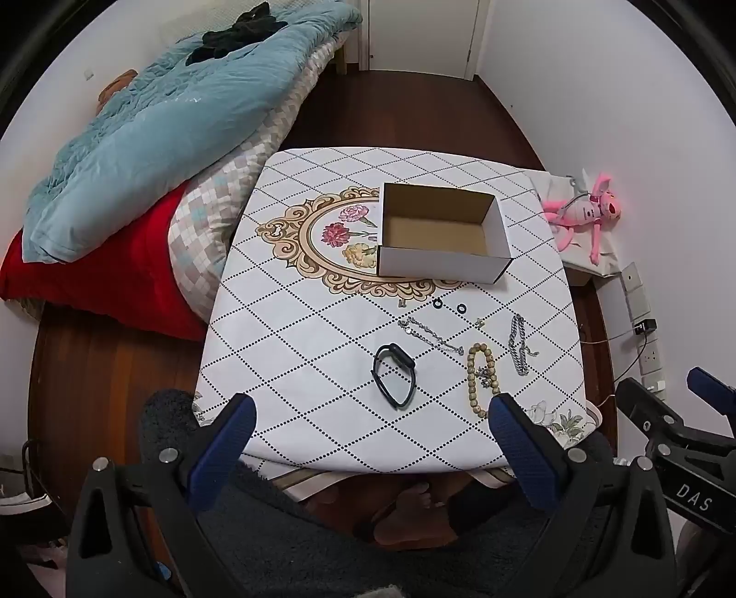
1. How far off is the spot at pixel [408, 369] from whoever took this picture?
About 34.6 cm
2. Less than 200 cm from the camera: is that where the spot at pixel [346, 125] is? Yes or no?
Yes
3. What is the distance between the spot at pixel [346, 125] and the spot at pixel [408, 369], measured point to point?
About 141.6 cm
4. I'm wondering how far the spot at pixel [154, 405] is from the spot at pixel [341, 200].
About 44.0 cm
5. Depth estimate for the spot at pixel [341, 200], please.
About 45.3 cm
6. How far does the camera sit from the spot at pixel [154, 405]?
About 29.9 cm
